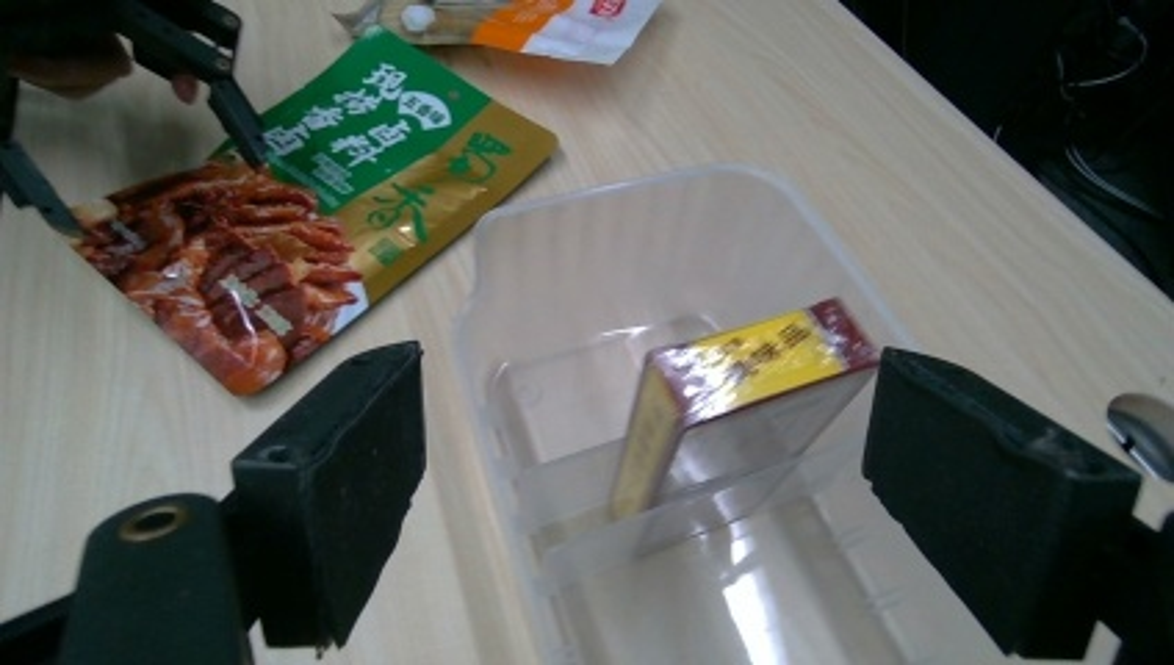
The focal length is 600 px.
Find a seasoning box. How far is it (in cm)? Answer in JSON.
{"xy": [743, 392], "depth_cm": 14.9}
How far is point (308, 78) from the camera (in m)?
0.404
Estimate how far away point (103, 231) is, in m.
0.308
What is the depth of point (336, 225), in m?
0.321
